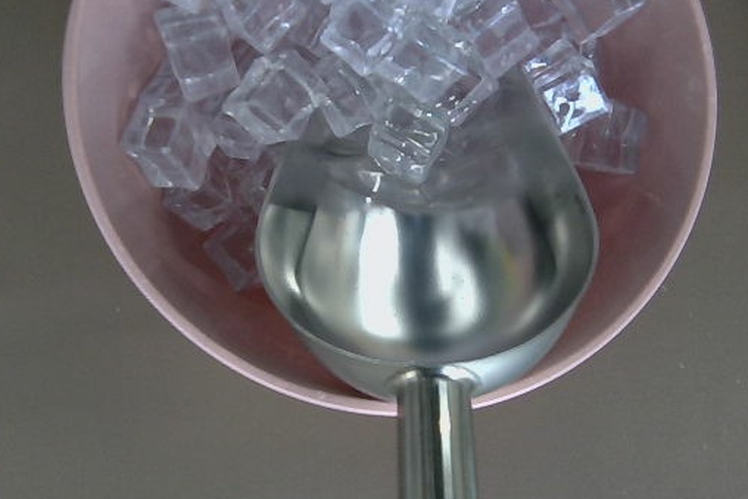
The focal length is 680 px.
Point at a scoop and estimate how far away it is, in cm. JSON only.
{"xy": [429, 298], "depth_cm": 14.4}
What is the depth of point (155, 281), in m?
0.193
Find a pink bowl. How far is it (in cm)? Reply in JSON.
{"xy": [657, 58], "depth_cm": 23.8}
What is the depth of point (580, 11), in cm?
24.3
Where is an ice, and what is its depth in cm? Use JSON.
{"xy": [196, 40], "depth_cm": 22.3}
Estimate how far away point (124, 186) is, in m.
0.213
